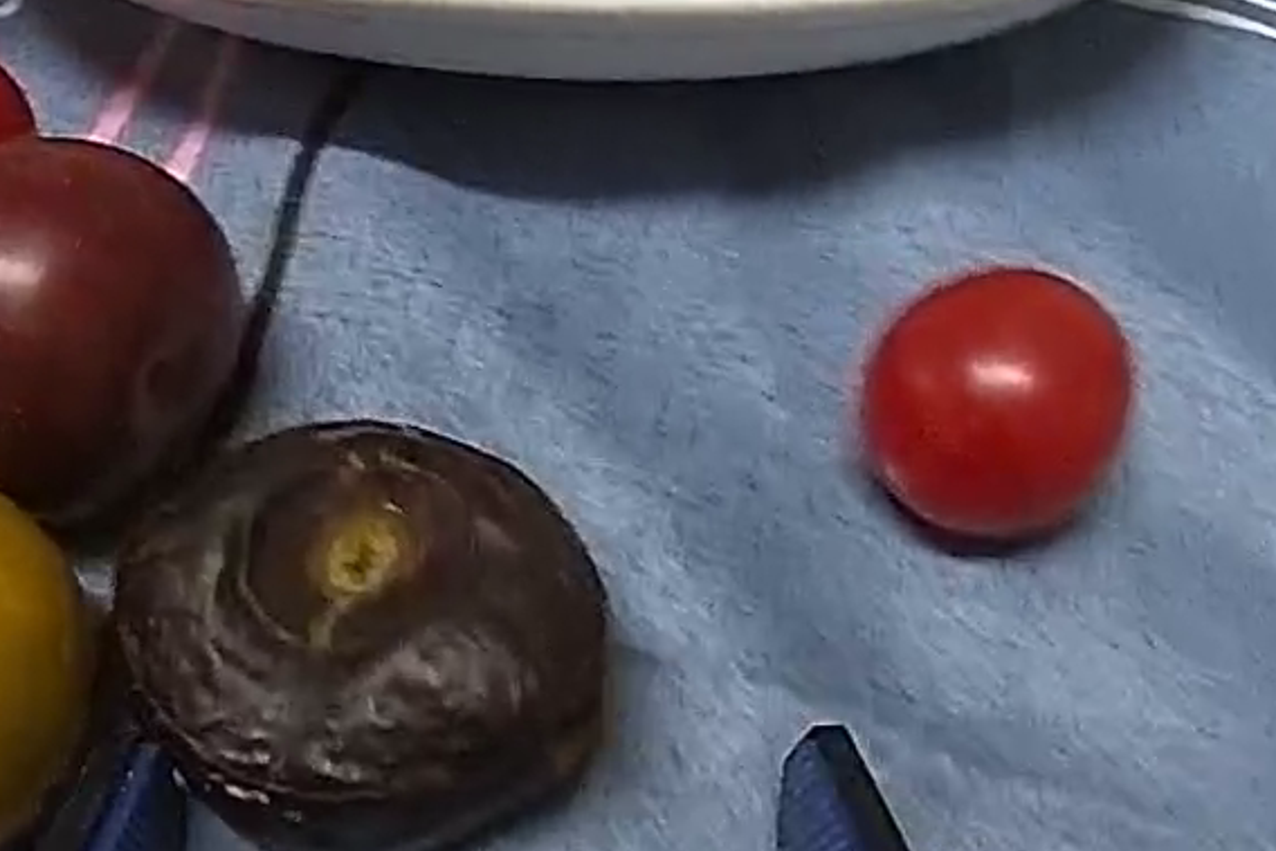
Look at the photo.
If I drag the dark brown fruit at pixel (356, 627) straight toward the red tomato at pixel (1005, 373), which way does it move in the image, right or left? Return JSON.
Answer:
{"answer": "right"}
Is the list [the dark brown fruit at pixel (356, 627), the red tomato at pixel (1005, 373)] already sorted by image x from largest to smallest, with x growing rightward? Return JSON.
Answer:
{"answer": "no"}
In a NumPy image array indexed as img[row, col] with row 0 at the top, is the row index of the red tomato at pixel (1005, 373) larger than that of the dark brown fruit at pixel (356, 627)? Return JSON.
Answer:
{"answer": "no"}
